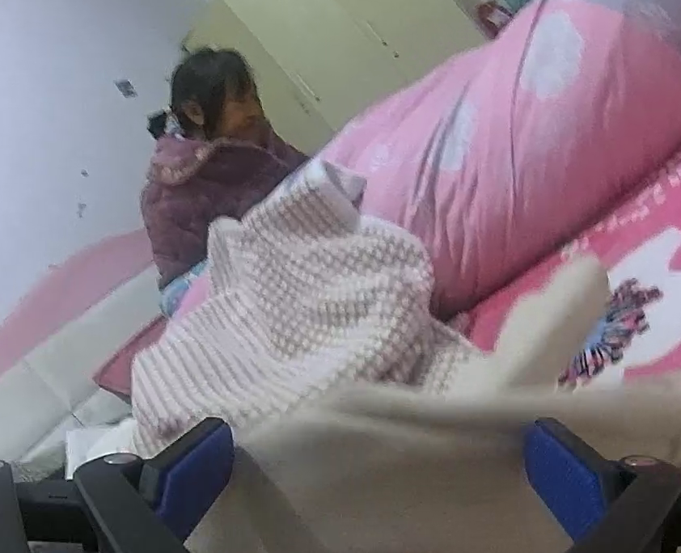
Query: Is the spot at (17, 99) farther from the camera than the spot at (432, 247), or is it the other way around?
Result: The spot at (17, 99).
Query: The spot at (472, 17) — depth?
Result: 2.23 m.
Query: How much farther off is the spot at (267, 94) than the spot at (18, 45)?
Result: 0.58 m.
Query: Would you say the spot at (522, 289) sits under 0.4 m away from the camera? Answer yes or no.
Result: No.
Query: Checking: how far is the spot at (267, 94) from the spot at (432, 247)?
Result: 2.10 m.
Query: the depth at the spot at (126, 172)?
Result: 2.15 m.
